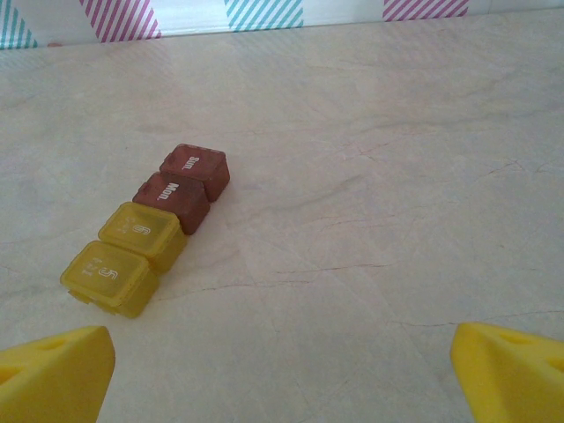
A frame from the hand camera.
The distance of the pill organiser at (145, 231) from point (431, 105) is about 23.5 centimeters.
The distance of point (433, 249) from point (259, 28) is about 33.9 centimeters.
When point (423, 367) and the pill organiser at (145, 231) are compared by camera distance, the farther is the pill organiser at (145, 231).
Seen from the camera, point (431, 105) lies at a depth of 27.6 centimeters.
Measured from the camera, the closer of point (433, 249) and point (259, 28) is point (433, 249).
The distance separating point (423, 367) and point (444, 128) is roughly 17.8 centimeters.
